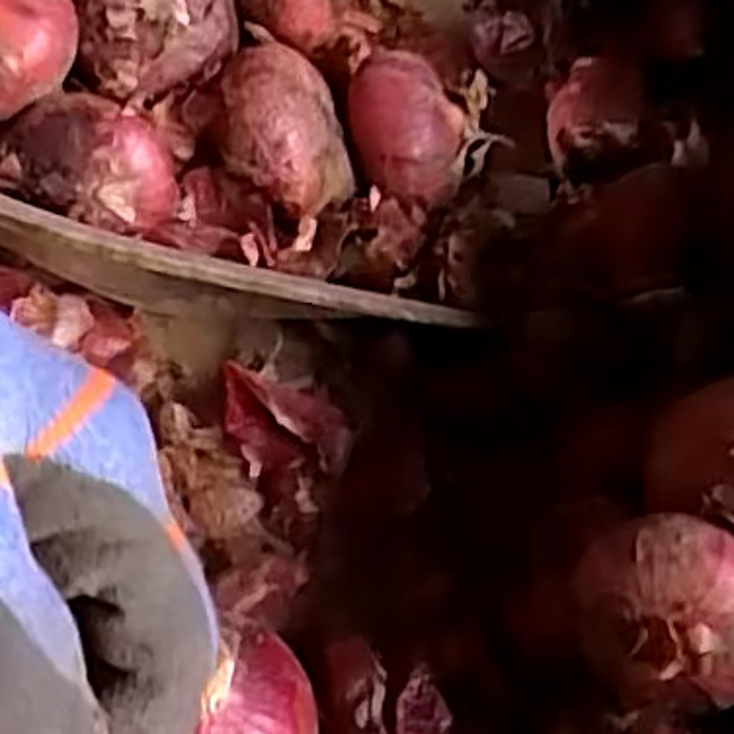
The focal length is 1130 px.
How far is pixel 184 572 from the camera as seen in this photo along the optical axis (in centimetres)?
19.7

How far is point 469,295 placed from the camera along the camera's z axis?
2.063ft

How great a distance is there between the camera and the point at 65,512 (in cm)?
18.7

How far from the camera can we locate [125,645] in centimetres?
19.2

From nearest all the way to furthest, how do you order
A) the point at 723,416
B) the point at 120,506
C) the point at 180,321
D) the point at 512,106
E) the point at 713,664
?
the point at 120,506
the point at 713,664
the point at 723,416
the point at 180,321
the point at 512,106

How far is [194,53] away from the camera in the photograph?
64.9 centimetres

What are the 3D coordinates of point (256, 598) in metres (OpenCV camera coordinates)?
(-0.055, 0.115, 0.553)

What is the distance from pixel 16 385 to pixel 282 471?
438 mm

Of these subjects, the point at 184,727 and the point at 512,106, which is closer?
the point at 184,727

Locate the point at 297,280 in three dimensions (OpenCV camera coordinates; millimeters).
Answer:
(-37, -46, 603)

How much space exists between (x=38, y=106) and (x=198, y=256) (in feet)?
0.406

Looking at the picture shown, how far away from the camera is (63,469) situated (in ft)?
0.605

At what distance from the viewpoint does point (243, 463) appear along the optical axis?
2.037ft

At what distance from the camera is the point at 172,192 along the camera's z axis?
0.635m

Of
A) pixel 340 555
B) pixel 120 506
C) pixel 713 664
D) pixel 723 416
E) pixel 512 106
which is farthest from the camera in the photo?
pixel 512 106

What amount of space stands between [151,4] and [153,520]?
0.502m

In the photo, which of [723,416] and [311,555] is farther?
[311,555]

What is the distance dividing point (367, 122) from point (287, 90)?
6.1cm

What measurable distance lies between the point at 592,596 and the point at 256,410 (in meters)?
0.235

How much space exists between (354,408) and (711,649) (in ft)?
0.897

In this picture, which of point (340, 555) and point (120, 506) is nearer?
point (120, 506)

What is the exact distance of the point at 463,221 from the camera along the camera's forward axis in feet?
2.229

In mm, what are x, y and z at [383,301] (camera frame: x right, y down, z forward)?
(8, -34, 608)
